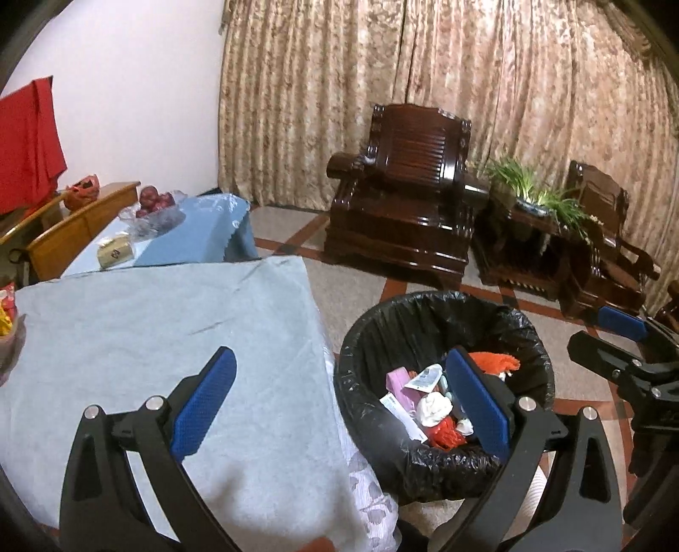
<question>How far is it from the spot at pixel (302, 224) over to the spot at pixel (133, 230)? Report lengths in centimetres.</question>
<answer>145.7 cm.</answer>
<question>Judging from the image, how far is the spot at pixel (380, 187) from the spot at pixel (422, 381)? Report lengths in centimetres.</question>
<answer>156.9 cm.</answer>
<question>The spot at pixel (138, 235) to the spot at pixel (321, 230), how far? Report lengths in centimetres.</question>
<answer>139.1 cm.</answer>
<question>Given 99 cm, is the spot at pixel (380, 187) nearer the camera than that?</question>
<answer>No.</answer>
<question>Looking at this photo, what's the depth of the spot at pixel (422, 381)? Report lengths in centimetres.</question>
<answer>40.5 cm.</answer>
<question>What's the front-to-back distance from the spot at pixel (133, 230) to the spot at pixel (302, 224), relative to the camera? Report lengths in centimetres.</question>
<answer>138.7 cm.</answer>
